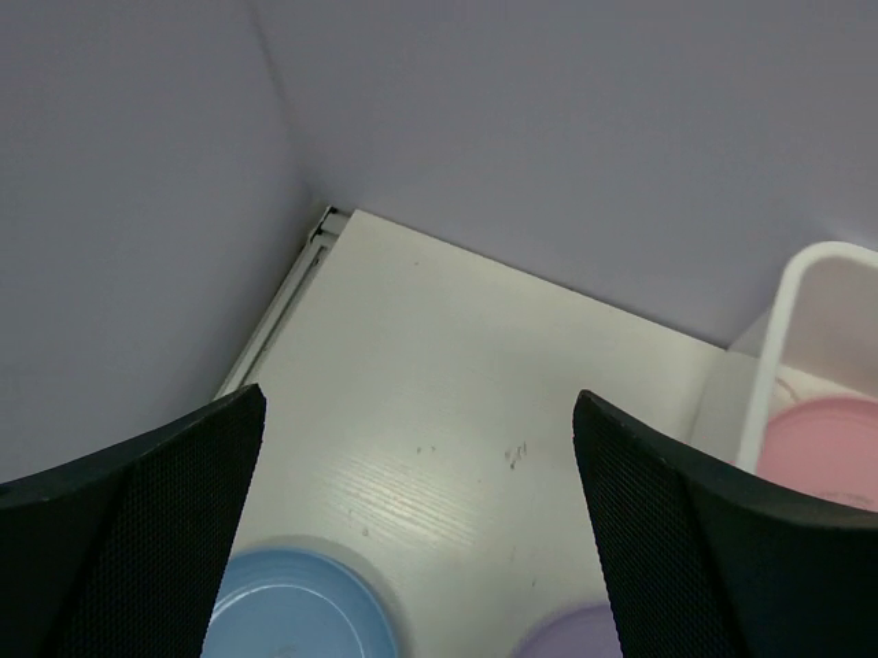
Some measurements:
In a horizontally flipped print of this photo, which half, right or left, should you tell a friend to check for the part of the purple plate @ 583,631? Left.
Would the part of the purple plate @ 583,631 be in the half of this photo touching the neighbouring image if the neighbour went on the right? Yes.
